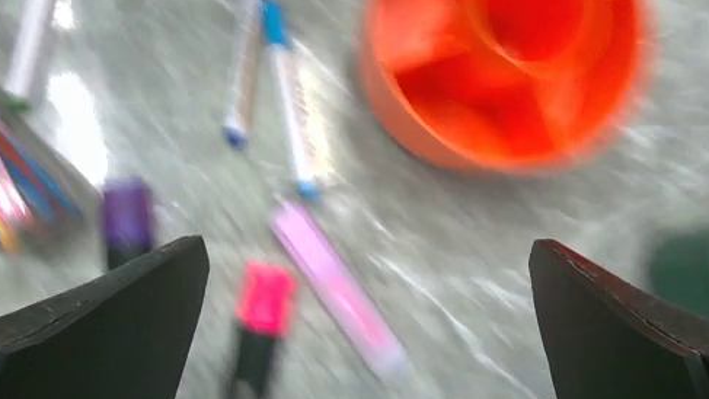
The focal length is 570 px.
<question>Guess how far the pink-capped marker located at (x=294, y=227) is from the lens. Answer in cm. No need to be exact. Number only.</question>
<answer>34</answer>
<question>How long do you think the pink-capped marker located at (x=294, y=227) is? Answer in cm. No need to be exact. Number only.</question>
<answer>12</answer>
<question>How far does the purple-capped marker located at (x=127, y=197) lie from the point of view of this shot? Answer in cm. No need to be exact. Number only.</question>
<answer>32</answer>
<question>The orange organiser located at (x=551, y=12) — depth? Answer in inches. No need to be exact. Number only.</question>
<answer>12</answer>
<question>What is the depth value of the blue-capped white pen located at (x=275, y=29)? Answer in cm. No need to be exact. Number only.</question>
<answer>35</answer>
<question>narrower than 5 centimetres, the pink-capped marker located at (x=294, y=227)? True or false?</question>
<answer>true</answer>
